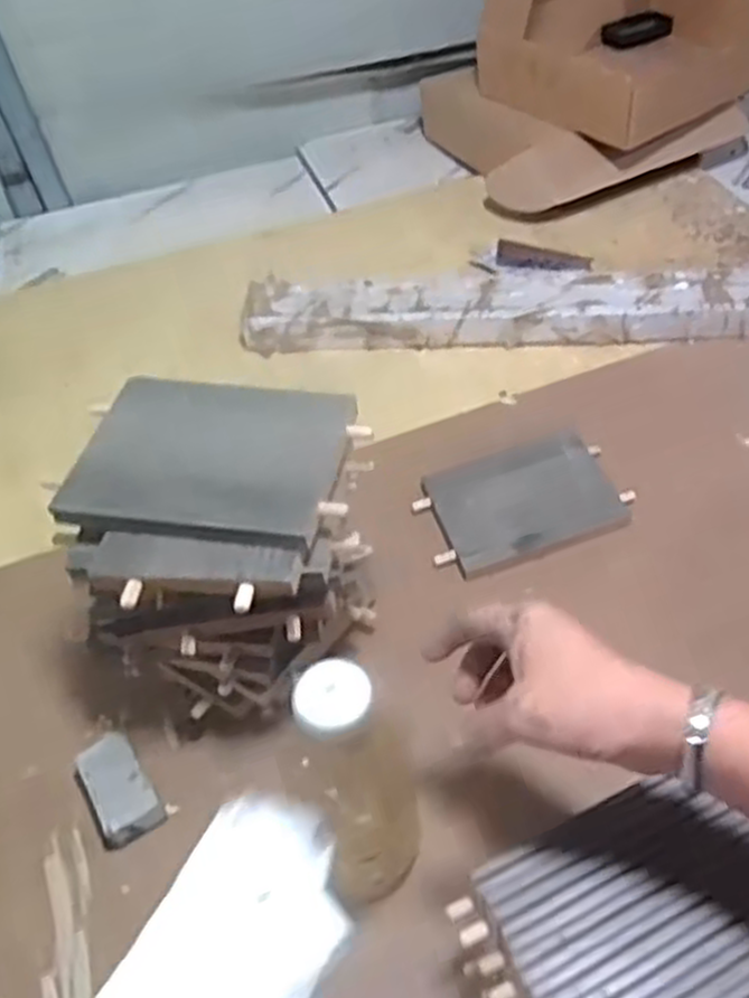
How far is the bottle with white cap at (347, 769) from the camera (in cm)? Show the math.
Opposite edges: (323, 659), (394, 892)
Physical size ≈ 13.8 cm
Apparent size = √((394 − 323)² + (892 − 659)²) = 244 px
Focal length ≈ 860 px
Distance from the camera = focal length × physical size / apparent size = 860 × 13.8 / 244 = 48.6 cm
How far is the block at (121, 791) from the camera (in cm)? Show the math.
Opposite edges: (91, 744), (142, 836)
Physical size ≈ 7.1 cm
Apparent size = √((142 − 91)² + (836 − 744)²) = 105 px
Distance from the camera = focal length × physical size / apparent size = 860 × 7.1 / 105 = 58.2 cm
